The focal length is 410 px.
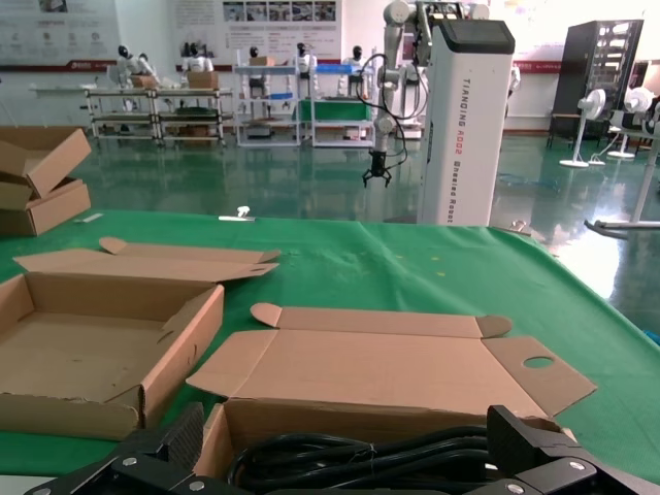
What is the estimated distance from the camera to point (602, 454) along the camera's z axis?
0.985 ft

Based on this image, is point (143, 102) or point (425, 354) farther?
point (143, 102)

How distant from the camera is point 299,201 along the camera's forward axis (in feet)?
11.25

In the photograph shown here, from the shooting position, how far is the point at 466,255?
0.66 m

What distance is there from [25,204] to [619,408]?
33.99 inches

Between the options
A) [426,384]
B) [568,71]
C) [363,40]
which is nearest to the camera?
[426,384]

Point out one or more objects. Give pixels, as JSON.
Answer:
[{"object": "cables", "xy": [361, 458]}]

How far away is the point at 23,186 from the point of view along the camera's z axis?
2.176 ft

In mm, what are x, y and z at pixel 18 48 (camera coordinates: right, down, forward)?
(-4814, -3072, 6133)

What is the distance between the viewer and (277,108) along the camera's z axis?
19.452ft

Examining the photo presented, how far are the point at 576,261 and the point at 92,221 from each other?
229.1cm

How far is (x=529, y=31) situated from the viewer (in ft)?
17.32

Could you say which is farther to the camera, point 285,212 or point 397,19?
point 285,212

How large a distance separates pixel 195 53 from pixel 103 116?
170.1 centimetres

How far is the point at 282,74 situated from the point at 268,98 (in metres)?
0.38

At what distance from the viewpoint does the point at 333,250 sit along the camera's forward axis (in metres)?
0.68

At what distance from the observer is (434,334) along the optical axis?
1.475 ft

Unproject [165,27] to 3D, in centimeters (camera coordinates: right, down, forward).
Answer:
(-254.7, -339.7, 611.9)
